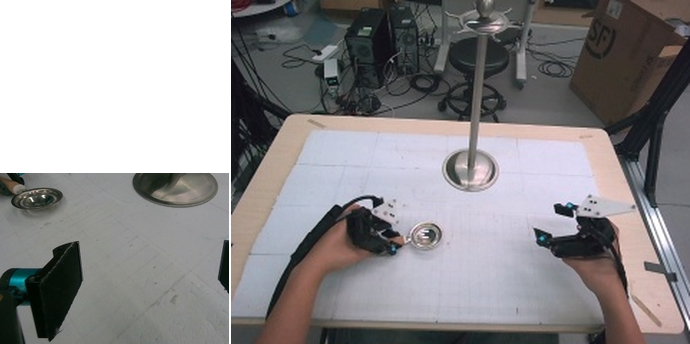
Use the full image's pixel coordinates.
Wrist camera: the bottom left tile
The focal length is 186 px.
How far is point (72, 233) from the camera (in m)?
0.25
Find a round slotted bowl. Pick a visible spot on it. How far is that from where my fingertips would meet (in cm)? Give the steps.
Where the fingertips would meet: pixel (145, 254), depth: about 11.2 cm
Round slotted bowl: pixel (36, 197), depth: about 29.2 cm
Forward = object depth - fingertip depth = 29.2 - 11.2 = 18.0 cm
Right of the fingertips: about -15.8 cm
Down from the fingertips: about -8.0 cm
Distance = sqrt(forward^2 + right^2 + down^2) = sqrt(18.0^2 + (-15.8)^2 + (-8.0)^2) = 25.3 cm
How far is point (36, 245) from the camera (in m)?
0.24
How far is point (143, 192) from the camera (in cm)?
30.4
